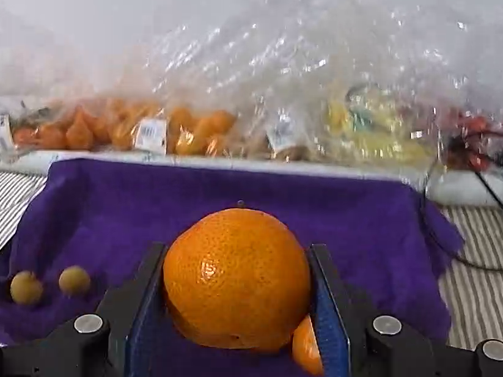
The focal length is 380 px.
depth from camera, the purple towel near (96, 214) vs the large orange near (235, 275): farther
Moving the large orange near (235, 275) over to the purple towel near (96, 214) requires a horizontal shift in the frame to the left.
